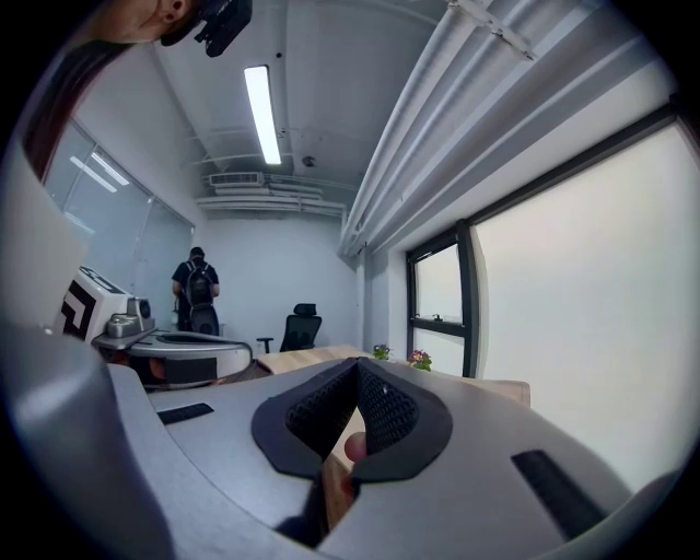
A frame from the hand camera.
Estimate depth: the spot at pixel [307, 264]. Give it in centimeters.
It's about 289cm away.
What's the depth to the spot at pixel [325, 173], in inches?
102in.
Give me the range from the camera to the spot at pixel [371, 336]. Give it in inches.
About 98in from the camera.
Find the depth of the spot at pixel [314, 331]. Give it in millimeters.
It's 2064mm away.
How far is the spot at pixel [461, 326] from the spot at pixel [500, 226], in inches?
Looks like 32in.
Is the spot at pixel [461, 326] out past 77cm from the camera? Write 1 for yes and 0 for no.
1
